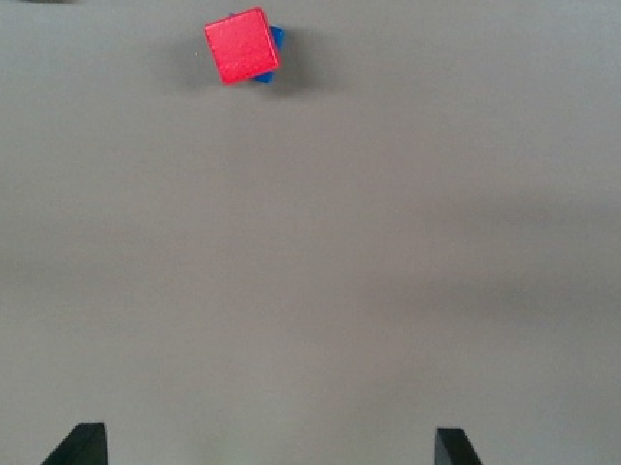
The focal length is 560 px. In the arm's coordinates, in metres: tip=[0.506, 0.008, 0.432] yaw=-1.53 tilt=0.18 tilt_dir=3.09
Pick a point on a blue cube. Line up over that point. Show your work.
Blue cube: at (278, 35)
Going straight down, the gripper lands at: (305, 175)
Offset right in the image: about -0.022 m
Offset up in the image: about 0.135 m
Image right, in the arm's axes = (cos(yaw), sin(yaw)) = (cos(-1.53), sin(-1.53)) = (0.041, -0.999)
Image up, in the arm's axes = (-sin(yaw), cos(yaw)) = (0.999, 0.041)
Move = offset right * image right + offset up * image up = -0.022 * (0.041, -0.999) + 0.135 * (0.999, 0.041) = (0.134, 0.028) m
New position = tip + move = (0.506, 0.008) + (0.134, 0.028) = (0.640, 0.036) m
Length of the move = sqrt(0.134^2 + 0.028^2) = 0.137 m
Already lined up (within 0.02 m)? 0.137 >= 0.02, so no
